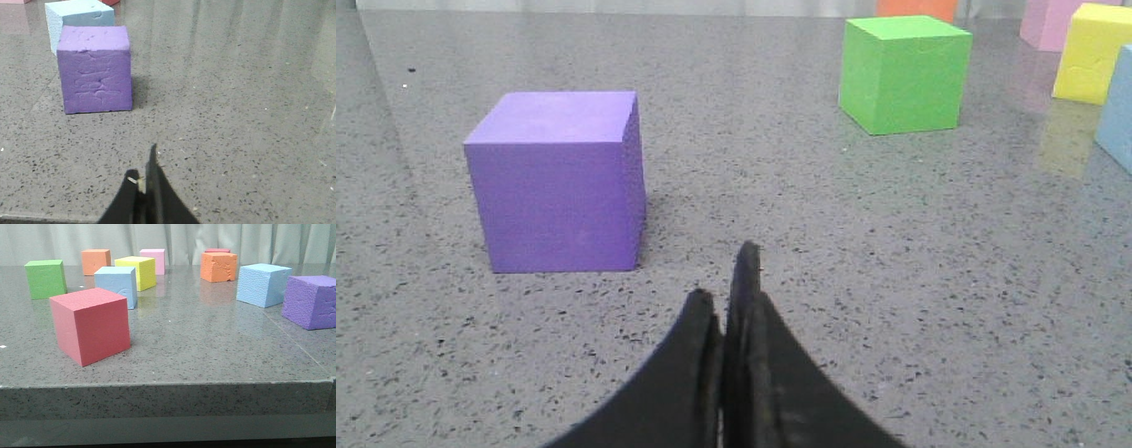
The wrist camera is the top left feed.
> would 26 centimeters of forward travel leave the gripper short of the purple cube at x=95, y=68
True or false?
false
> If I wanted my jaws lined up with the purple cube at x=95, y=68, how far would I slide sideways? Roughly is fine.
left 0.04 meters
